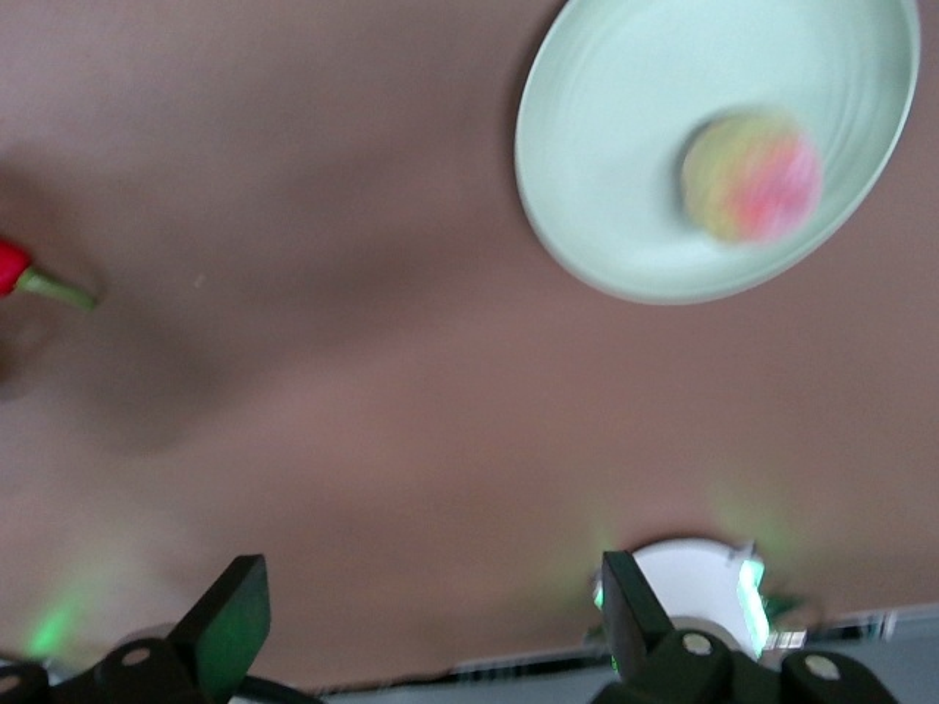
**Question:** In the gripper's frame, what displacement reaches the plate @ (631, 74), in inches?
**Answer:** 4.2in right; 8.0in up; 7.6in forward

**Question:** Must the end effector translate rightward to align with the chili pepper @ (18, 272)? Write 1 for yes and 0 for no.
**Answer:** 0

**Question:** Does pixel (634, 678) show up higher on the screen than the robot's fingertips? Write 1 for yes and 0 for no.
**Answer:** 0

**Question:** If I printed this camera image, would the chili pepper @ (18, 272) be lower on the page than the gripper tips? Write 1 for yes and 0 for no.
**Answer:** 0

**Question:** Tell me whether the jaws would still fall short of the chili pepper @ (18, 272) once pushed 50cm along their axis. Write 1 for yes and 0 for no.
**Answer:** 0

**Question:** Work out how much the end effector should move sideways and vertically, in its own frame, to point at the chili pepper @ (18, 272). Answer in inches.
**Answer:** 12.5in left; 3.6in up

